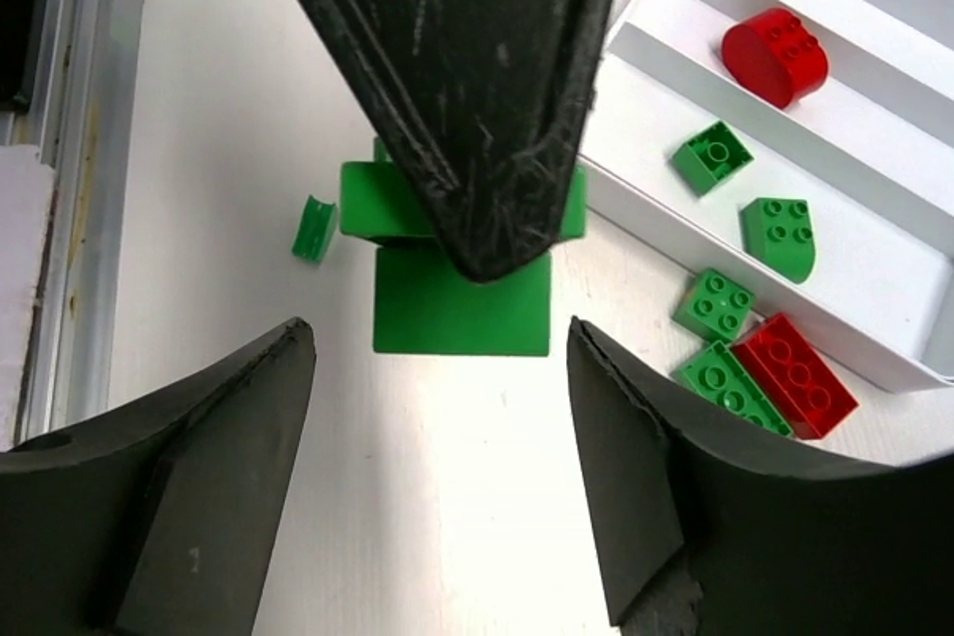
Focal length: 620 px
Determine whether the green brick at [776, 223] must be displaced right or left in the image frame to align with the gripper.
left

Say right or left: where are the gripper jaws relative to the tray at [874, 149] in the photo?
left

